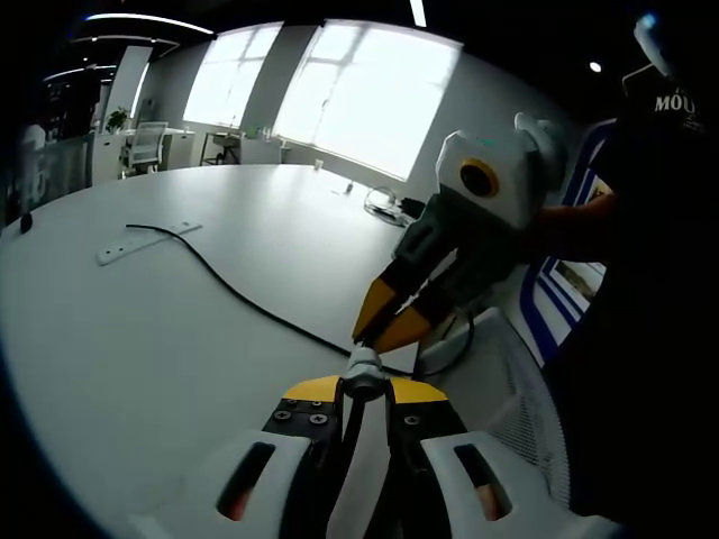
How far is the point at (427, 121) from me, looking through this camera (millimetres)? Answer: 2068 millimetres
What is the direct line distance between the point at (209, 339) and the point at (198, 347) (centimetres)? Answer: 2 centimetres
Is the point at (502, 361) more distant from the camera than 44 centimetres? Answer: No
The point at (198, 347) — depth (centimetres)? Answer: 25 centimetres
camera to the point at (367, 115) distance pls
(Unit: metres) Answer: 2.23 metres
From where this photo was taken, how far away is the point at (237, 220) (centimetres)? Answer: 59 centimetres
